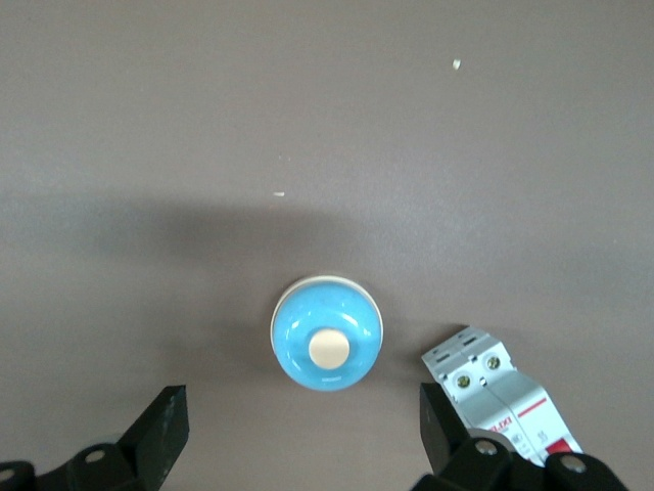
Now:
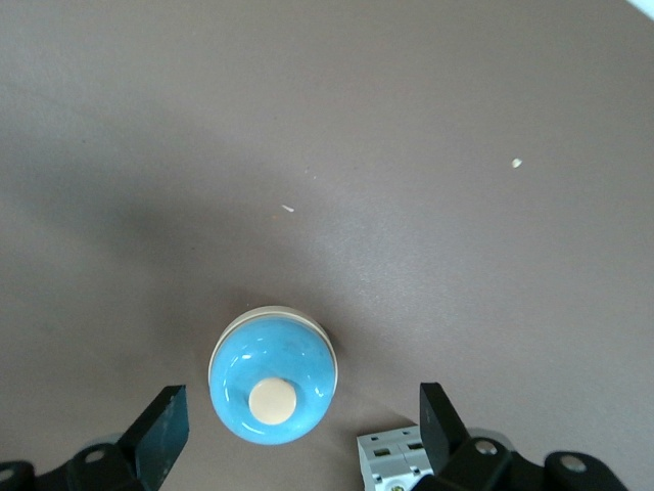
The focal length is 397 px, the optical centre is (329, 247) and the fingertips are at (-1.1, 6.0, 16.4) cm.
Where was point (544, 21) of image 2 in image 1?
out of view
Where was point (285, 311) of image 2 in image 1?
[315, 277]
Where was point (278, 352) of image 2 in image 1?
[320, 310]
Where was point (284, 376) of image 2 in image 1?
[331, 327]
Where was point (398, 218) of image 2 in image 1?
[373, 160]
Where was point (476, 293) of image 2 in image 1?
[471, 192]
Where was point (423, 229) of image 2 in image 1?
[400, 159]
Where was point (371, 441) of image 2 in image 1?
[433, 354]
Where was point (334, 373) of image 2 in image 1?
[376, 311]
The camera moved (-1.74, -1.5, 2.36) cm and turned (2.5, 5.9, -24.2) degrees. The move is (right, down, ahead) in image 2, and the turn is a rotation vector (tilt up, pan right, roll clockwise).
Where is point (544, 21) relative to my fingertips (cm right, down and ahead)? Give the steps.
In image 1: out of view, so can't triangulate
Estimated depth ≈ 21.5 cm
Right of the camera ≈ 11.8 cm
Down from the camera ≈ -12.4 cm
Offset = (right, down, depth) - fingertips = (11.8, -12.4, 21.5) - (-1.1, 6.0, 16.4) = (12.9, -18.4, 5.1) cm
If I closed now, would that point be between the fingertips? no
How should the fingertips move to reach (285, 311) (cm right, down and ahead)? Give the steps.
In image 1: (315, 277)
Lens distortion: small
Without the rotation = (315, 277) rotated by (-2.5, -5.9, 24.2) degrees = (260, 277)
Parallax in y = 277 - 311 = -34 px
Pixels from centre = 277 - 247 = 30 px
Depth = (focal length * move down - pixels from centre * move ahead) / parallax = (397 * (-1.5) - 30 * 2.36) / (-34) = (-595.5 - 70.8) / (-34) = -666.3 / (-34) = 19.6 cm
Right of the camera = (x - centre x) * depth / focal length = (285 - 329) * 19.6 / 397 = -2.2 cm
Down from the camera = (y - centre y) * depth / focal length = (311 - 247) * 19.6 / 397 = 3.2 cm
Offset = (right, down, depth) - fingertips = (-2.2, 3.2, 19.6) - (-1.1, 6.0, 16.4) = (-1.1, -2.8, 3.2) cm
If I closed now, would that point be between the fingertips? no
